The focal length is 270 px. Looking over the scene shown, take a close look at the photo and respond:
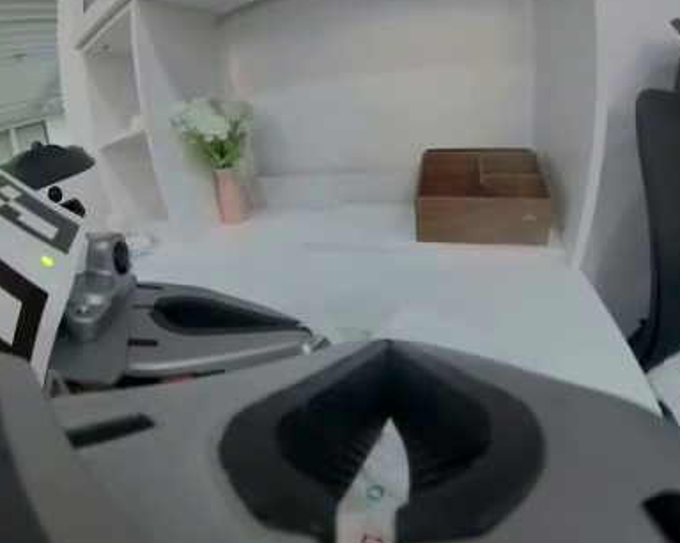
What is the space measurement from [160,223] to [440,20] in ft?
2.778

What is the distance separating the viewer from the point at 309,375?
3.47 inches

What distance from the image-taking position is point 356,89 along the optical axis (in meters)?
0.456

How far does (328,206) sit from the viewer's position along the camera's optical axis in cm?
60.5

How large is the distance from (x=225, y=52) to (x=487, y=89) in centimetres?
60.8

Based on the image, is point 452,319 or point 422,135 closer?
point 452,319

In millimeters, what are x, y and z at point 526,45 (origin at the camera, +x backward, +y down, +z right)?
(-285, -392, 316)

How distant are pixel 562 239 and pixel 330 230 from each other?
0.386 metres

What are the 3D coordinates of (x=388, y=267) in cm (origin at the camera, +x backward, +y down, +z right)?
(-36.4, -0.4, 6.6)

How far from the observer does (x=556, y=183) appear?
0.296m

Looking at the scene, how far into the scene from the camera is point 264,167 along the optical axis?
2.105ft

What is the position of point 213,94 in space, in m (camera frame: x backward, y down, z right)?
(-0.522, -0.386, -0.312)

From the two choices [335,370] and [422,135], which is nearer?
[335,370]

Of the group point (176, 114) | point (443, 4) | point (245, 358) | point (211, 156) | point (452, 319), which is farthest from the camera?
point (211, 156)

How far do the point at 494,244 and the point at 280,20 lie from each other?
622 mm

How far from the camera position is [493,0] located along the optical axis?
26.3cm

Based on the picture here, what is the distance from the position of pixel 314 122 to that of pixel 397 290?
16.63 inches

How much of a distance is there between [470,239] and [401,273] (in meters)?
0.114

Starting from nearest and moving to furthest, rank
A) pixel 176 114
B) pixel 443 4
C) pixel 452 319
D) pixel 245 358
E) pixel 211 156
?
pixel 245 358
pixel 452 319
pixel 443 4
pixel 176 114
pixel 211 156

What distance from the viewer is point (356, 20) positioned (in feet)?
1.232

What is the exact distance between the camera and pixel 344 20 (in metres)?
0.383

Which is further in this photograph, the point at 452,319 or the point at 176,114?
the point at 176,114

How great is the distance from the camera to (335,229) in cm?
49.7
